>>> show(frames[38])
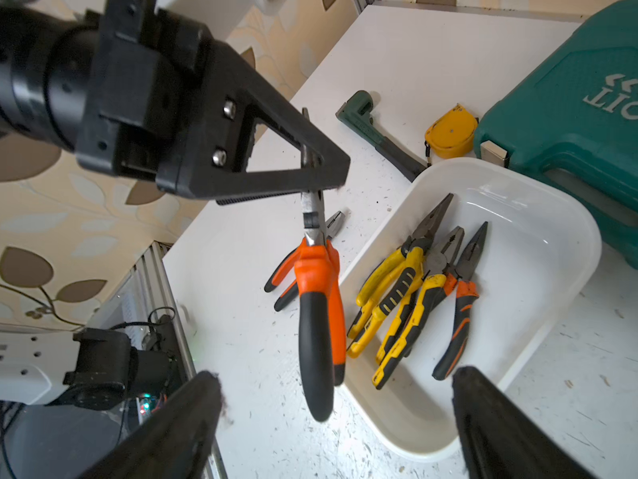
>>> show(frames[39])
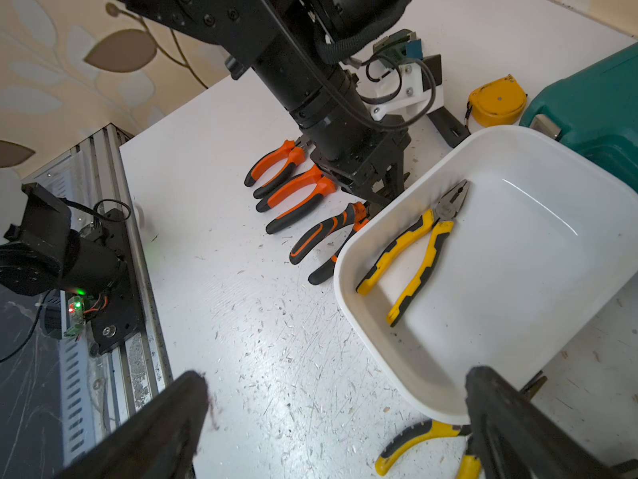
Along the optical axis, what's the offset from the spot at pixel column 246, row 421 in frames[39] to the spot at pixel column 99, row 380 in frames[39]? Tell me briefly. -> Depth difference is 6.0 cm.
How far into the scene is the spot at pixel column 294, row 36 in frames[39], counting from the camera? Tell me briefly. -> It's 17.6 cm away.
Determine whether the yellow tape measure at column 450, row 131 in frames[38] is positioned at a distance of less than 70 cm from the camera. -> yes
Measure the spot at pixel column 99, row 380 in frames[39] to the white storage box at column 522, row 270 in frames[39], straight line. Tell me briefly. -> Roughly 49.4 cm in a straight line.
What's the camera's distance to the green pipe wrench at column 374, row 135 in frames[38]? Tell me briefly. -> The depth is 40.4 cm.
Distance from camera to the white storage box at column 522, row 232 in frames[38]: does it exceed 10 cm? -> yes
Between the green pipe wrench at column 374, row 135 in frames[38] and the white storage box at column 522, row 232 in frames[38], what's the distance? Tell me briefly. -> I'd say 23.2 cm.
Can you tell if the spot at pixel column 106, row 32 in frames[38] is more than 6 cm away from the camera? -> yes
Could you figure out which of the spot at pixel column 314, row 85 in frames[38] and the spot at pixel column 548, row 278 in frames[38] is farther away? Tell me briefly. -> The spot at pixel column 314, row 85 in frames[38] is deeper.
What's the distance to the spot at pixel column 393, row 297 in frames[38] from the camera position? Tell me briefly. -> I'd say 27.8 cm.
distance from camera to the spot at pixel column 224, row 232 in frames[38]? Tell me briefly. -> 52.8 cm.
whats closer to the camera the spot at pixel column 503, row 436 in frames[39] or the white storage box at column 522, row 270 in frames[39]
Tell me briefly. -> Closer: the spot at pixel column 503, row 436 in frames[39]
